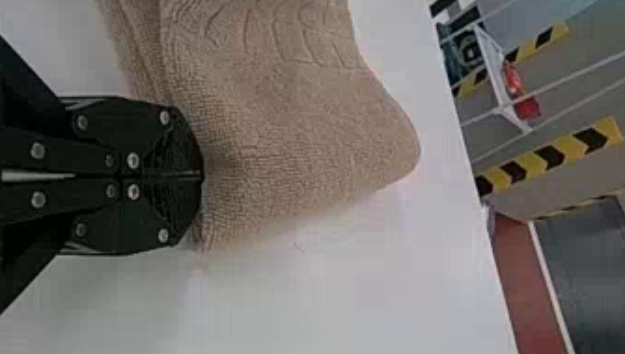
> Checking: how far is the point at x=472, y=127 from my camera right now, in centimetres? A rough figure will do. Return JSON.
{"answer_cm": 219}
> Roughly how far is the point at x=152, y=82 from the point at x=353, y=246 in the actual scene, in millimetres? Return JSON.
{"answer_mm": 167}
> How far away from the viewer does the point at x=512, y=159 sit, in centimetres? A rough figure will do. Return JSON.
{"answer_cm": 202}
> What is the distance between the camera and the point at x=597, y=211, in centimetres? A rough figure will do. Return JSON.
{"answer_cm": 432}
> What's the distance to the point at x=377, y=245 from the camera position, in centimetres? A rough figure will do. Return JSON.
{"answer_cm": 30}
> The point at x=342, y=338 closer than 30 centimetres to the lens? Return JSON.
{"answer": true}
